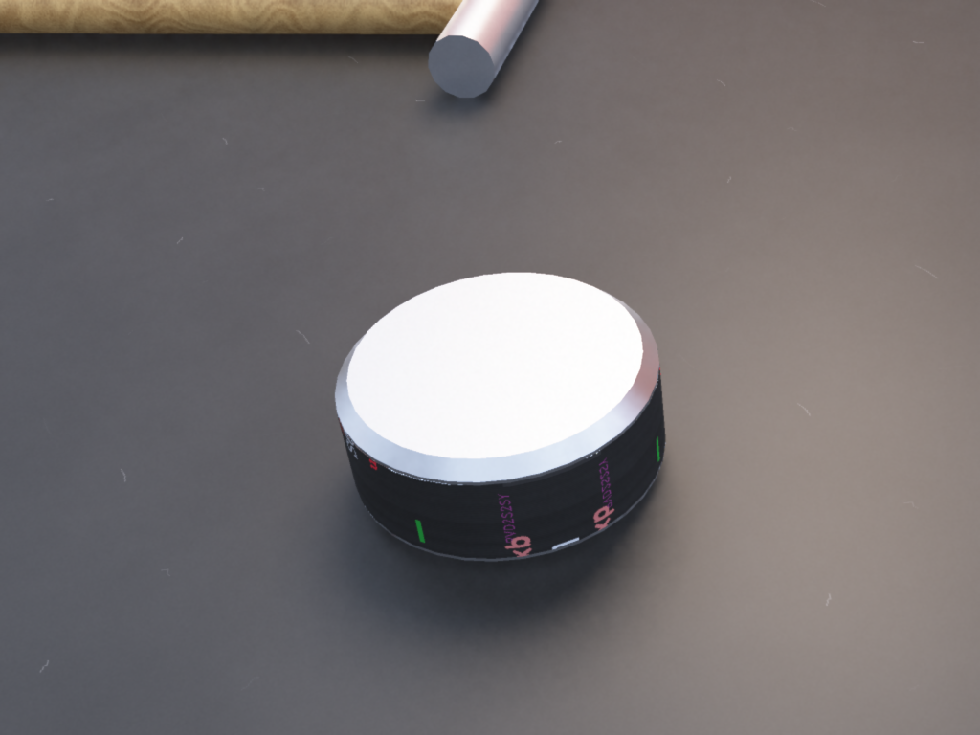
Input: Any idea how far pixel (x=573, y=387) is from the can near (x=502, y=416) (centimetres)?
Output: 2.0 cm
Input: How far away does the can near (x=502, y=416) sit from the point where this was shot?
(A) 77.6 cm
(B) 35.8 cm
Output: B
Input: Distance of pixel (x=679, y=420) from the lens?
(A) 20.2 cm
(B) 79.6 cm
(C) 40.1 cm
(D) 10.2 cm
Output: C
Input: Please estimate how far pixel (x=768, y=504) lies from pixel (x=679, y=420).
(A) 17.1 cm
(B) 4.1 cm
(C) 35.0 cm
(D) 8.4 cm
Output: B
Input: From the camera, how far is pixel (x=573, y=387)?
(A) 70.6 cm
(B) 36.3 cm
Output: B
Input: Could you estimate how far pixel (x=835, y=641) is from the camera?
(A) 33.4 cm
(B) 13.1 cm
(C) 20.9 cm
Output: A
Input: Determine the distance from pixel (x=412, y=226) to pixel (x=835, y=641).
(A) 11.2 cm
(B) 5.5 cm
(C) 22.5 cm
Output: C
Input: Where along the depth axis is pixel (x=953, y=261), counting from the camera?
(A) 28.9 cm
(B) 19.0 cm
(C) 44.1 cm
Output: C
